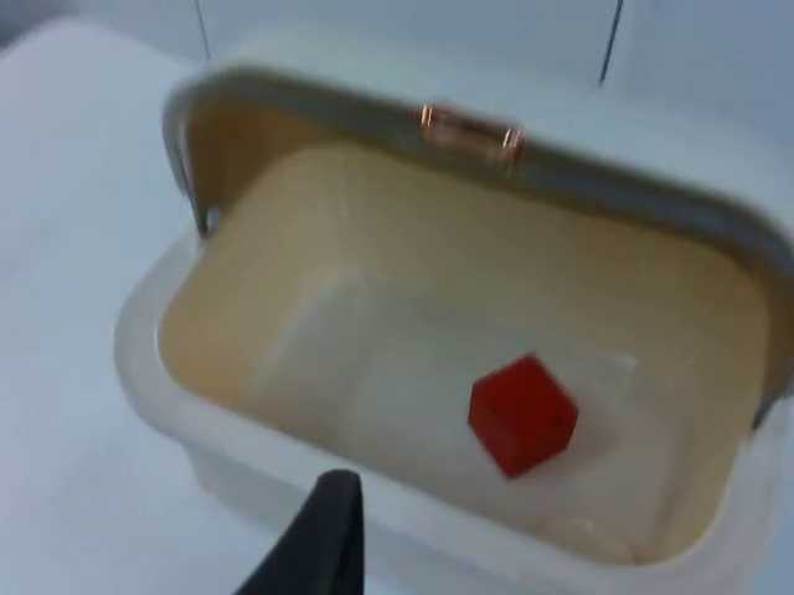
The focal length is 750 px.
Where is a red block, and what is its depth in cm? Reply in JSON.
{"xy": [522, 412], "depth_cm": 47.1}
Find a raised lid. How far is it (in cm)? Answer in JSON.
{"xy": [496, 161], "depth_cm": 31.7}
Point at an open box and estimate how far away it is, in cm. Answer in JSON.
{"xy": [225, 423], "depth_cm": 38.3}
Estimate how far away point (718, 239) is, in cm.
33.3
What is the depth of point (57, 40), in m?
0.856
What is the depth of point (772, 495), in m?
0.359
